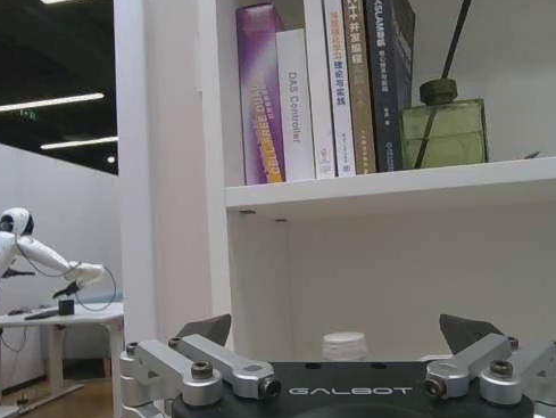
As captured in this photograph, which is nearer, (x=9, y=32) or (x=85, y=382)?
(x=85, y=382)

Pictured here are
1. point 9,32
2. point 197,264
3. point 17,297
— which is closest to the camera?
point 197,264

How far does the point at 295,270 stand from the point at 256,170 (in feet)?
0.68

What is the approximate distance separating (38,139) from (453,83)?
728.3cm

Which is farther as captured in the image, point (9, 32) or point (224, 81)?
point (9, 32)

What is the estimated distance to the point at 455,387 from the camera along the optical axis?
12.2 centimetres

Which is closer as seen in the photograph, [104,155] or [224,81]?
[224,81]

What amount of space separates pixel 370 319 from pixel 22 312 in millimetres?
3404

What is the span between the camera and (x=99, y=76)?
5713 millimetres

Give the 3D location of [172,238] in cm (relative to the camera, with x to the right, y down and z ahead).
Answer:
(-15.8, 4.5, 68.1)

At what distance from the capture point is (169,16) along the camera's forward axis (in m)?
0.71

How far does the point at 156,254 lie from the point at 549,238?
54.8cm

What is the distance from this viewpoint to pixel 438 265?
1.890 ft

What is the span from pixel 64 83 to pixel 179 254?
657.1 centimetres

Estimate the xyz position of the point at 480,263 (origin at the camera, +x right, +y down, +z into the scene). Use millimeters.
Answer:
(265, 72, 564)

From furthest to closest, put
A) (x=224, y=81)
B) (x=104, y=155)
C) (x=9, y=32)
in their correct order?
(x=104, y=155), (x=9, y=32), (x=224, y=81)

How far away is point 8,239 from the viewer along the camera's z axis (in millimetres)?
2564

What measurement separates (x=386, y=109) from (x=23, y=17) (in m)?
5.08

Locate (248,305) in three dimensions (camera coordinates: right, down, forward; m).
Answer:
(-0.029, 0.095, 0.440)

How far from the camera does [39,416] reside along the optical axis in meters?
3.13

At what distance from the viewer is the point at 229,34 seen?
457mm

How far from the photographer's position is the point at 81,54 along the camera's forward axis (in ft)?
16.89

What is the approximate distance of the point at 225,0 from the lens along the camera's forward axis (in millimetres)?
455
